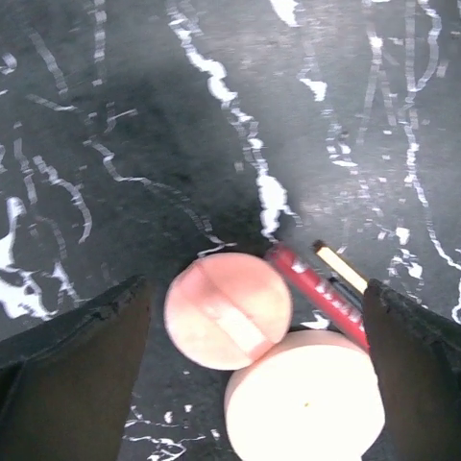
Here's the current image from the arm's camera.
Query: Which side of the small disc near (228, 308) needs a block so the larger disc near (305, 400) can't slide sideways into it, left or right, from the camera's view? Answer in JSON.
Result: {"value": "right"}
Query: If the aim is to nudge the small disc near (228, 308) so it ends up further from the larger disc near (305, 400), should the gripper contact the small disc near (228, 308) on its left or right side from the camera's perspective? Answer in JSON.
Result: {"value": "right"}
